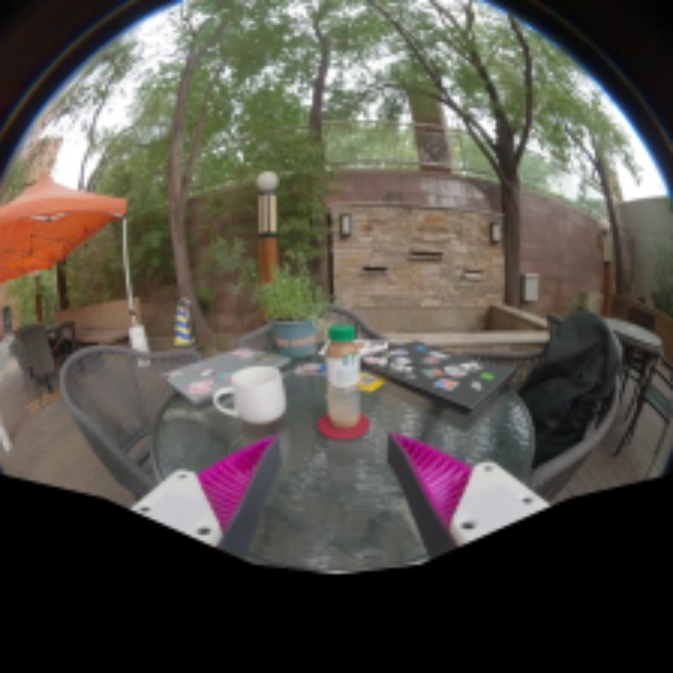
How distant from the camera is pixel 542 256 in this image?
3318 mm

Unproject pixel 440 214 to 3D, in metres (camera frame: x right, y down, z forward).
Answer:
(1.427, -1.660, 3.160)

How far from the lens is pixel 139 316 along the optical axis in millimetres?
2814

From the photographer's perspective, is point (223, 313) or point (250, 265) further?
point (223, 313)

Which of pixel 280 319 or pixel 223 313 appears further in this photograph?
pixel 223 313

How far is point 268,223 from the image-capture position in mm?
2484

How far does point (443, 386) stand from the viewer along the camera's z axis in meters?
0.51

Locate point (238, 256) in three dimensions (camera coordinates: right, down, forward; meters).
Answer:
(-1.032, -0.828, 2.564)

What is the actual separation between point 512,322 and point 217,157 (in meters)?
4.51

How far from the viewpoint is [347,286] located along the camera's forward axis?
3.48m

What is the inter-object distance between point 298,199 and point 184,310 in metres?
1.91

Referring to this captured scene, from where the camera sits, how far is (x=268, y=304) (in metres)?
0.75

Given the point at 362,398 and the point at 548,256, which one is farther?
the point at 548,256

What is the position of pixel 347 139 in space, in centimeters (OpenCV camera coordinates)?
(15.1, -283.2, 302.8)

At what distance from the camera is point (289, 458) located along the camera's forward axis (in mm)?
348

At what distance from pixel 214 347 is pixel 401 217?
3.02m

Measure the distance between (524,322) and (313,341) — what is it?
2817 millimetres

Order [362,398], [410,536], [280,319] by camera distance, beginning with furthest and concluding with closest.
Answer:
1. [280,319]
2. [362,398]
3. [410,536]

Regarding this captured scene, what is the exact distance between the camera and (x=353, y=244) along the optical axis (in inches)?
130.29

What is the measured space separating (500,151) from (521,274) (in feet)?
6.68

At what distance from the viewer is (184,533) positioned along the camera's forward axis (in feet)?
0.30

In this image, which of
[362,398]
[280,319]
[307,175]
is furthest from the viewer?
[307,175]

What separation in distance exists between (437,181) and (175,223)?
3656 millimetres
